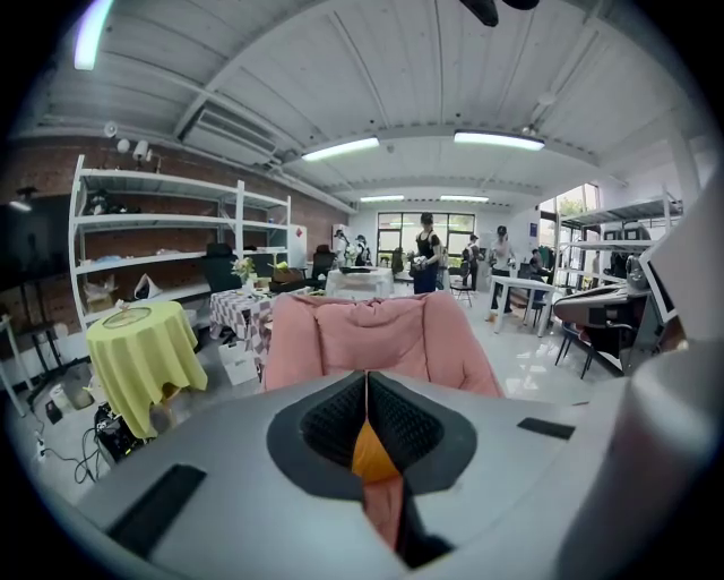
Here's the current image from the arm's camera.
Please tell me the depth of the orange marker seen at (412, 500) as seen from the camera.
not in this picture

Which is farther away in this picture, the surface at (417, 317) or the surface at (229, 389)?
the surface at (229, 389)

